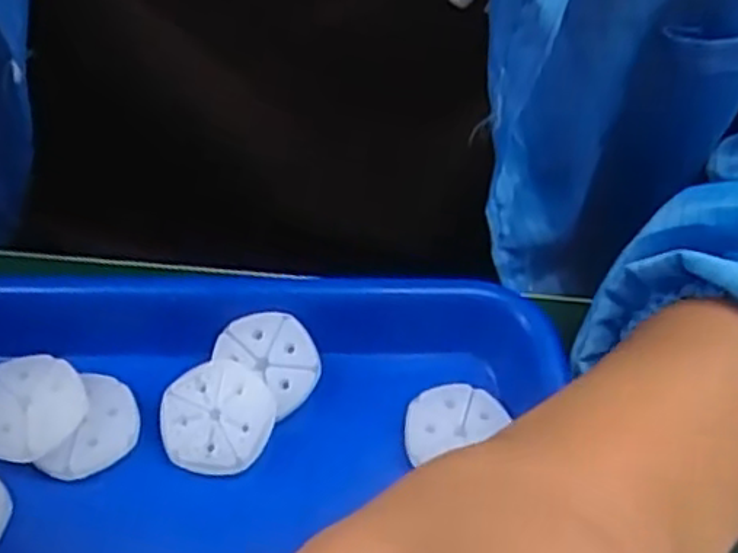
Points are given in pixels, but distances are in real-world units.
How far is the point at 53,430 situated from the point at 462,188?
0.632ft

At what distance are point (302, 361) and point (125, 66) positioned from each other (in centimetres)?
13.1

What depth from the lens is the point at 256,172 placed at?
36.3cm

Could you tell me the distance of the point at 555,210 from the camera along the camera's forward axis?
33.5 centimetres

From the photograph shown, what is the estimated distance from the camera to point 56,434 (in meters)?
0.27

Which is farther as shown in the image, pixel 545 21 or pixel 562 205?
pixel 562 205

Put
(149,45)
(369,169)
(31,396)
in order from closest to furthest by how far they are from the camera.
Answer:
1. (31,396)
2. (149,45)
3. (369,169)

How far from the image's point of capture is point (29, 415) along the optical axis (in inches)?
10.65

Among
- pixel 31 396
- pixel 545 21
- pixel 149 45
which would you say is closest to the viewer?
pixel 545 21

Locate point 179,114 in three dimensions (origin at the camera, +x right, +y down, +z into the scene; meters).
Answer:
(-0.077, -0.066, 0.333)

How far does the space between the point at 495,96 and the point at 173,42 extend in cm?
12.3

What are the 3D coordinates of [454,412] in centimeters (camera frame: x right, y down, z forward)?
(3.1, 4.8, 29.4)

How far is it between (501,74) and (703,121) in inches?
3.36

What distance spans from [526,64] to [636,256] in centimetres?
7.2

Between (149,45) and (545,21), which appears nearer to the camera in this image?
(545,21)

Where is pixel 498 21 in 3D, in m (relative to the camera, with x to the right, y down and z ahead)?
(0.041, -0.082, 0.264)

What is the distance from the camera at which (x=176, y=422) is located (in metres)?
0.28

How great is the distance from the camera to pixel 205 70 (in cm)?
32.1

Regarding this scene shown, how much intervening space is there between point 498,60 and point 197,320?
0.16 m

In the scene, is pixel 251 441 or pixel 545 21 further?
pixel 251 441

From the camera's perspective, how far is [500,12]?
0.857ft

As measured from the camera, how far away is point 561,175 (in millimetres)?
324

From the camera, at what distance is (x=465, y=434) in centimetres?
29.0
